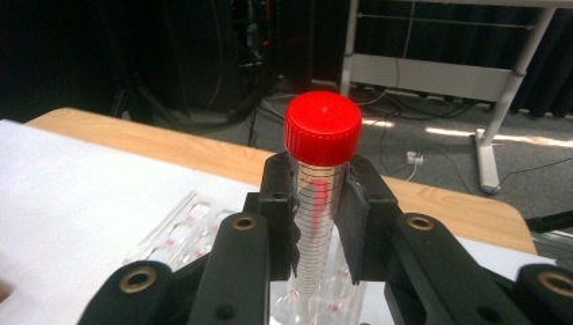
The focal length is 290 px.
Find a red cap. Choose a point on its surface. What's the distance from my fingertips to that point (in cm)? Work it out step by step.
Where the fingertips would meet: at (309, 179), depth ≈ 11.2 cm
Red cap: at (323, 118), depth ≈ 6.6 cm
Ahead = object depth − fingertip depth = 6.6 − 11.2 = -4.6 cm
Right of the fingertips ≈ 0.0 cm
Down from the fingertips ≈ -1.6 cm
Total distance = √(ahead² + right² + down²) = √((-4.6)² + 0.0² + (-1.6)²) = 4.9 cm
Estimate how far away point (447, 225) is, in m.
0.34
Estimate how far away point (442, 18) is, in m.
1.56
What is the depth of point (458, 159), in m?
1.42
